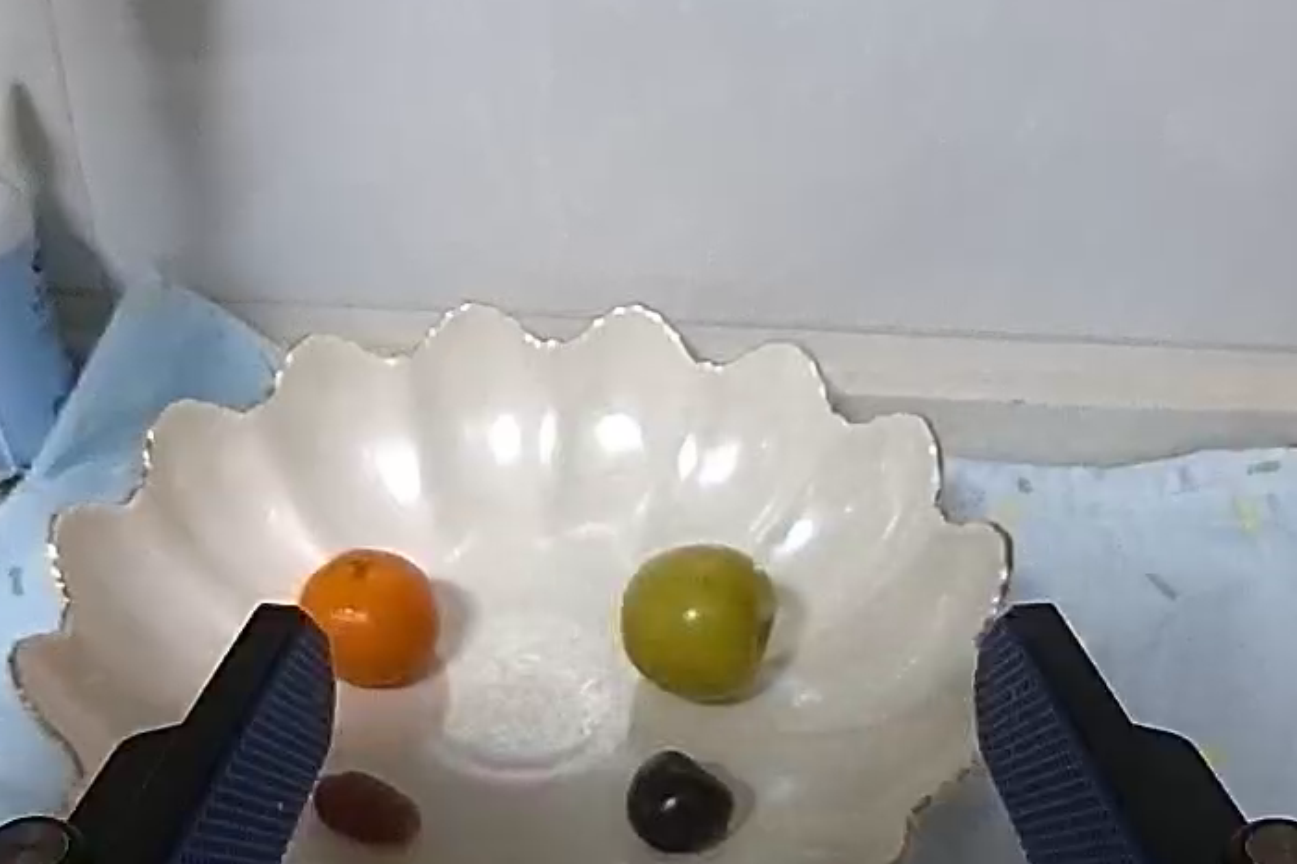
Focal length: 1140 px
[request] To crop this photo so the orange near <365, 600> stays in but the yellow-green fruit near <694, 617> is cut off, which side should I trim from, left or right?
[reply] right
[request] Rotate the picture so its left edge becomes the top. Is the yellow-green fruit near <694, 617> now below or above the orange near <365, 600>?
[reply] below
